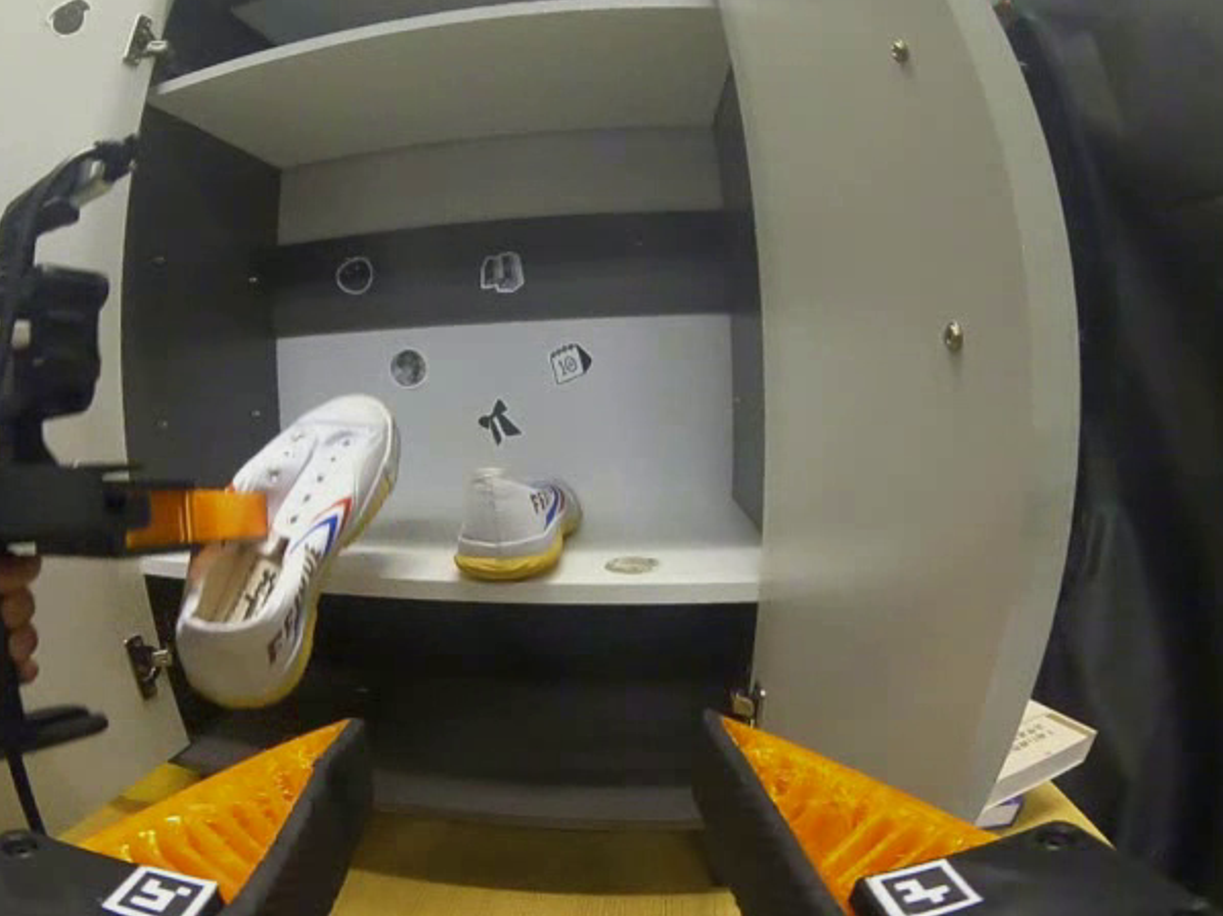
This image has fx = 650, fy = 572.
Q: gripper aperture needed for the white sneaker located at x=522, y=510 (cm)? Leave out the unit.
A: 6.5
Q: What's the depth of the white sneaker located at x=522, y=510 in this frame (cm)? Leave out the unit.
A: 40.0
